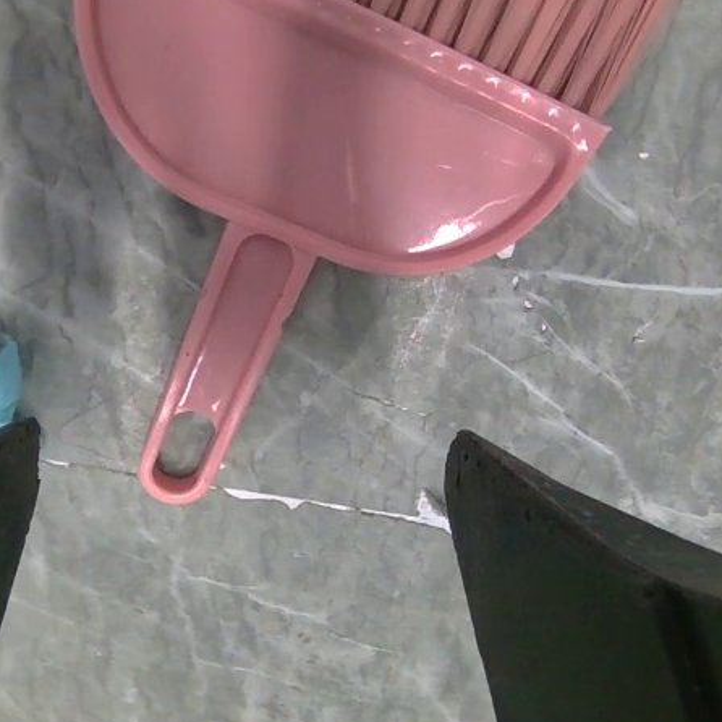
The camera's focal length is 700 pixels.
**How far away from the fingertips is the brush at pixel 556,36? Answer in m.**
around 0.114 m

